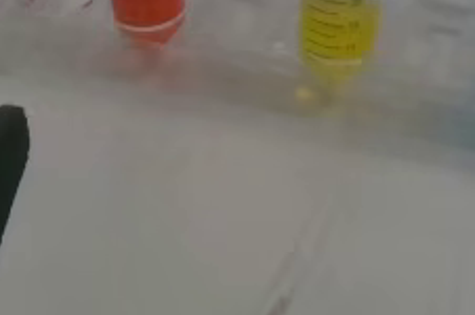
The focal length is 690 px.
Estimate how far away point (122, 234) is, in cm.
23.6
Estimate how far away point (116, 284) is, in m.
0.225
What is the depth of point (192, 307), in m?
0.216
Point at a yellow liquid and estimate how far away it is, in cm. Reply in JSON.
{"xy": [341, 19], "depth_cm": 22.6}
